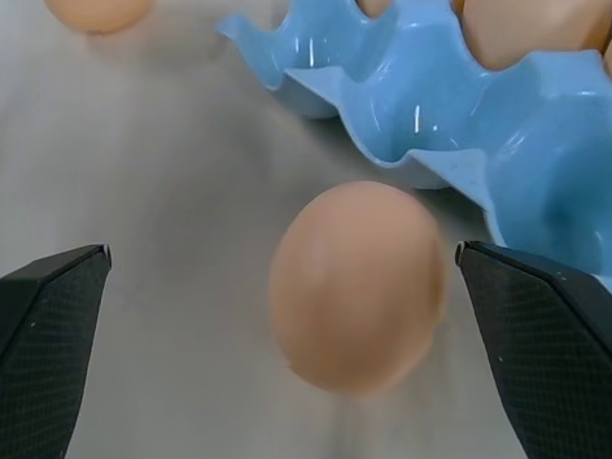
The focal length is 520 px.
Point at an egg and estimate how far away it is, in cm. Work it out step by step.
Position in the image: (358, 272)
Endpoints: (358, 182), (358, 393)
Size in the image = 393 - 182 = 211 px
Real size ≈ 4.4 cm
Depth = focal length × real size / size in the image = 520 × 4.4 / 211 = 10.8 cm
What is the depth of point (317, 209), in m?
0.109
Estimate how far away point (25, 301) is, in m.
0.069
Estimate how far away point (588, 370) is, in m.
0.064
